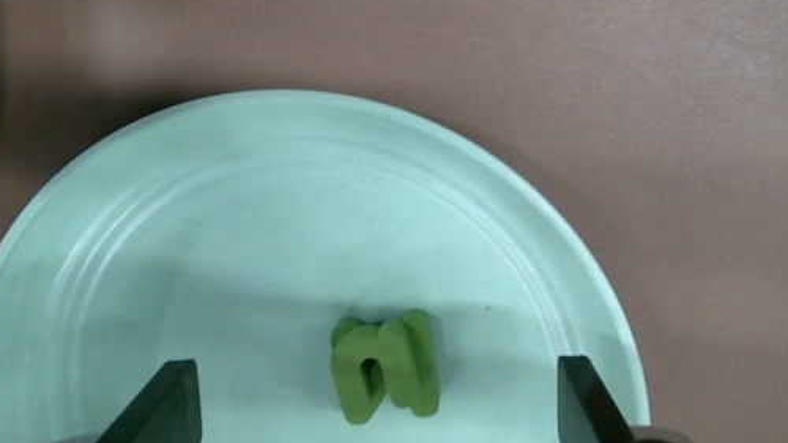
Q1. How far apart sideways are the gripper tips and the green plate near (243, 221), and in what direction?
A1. 4.3 cm to the left.

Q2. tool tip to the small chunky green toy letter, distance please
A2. About 1.1 cm.

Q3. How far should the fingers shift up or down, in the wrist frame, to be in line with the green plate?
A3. A correction of 3.3 cm up.

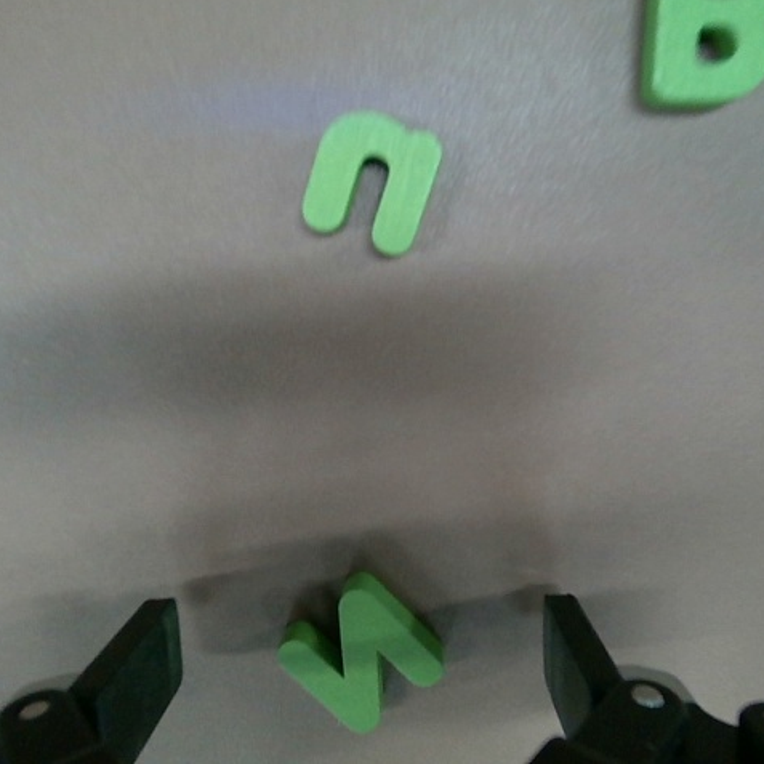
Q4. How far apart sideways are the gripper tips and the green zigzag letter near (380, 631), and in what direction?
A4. 0.5 cm to the right.

